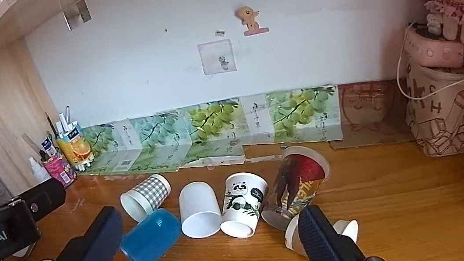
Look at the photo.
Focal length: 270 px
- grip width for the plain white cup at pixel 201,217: 6.5 cm
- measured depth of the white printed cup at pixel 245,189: 41.1 cm
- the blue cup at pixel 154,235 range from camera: 40.3 cm
